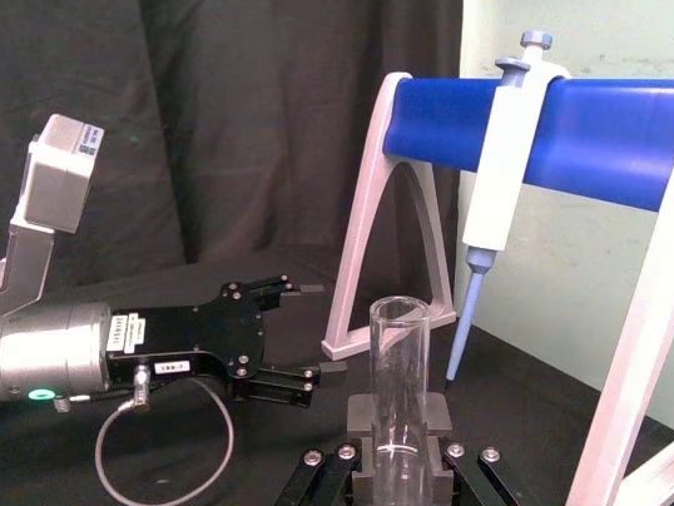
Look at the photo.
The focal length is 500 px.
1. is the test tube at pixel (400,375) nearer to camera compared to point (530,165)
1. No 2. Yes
2. Yes
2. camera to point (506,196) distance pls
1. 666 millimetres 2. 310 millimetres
2. 310 millimetres
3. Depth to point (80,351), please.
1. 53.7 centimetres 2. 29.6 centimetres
2. 29.6 centimetres
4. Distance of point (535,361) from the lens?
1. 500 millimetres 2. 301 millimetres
1. 500 millimetres
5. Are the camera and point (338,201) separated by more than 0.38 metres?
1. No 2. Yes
2. Yes
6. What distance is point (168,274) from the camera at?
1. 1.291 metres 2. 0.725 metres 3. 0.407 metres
2. 0.725 metres
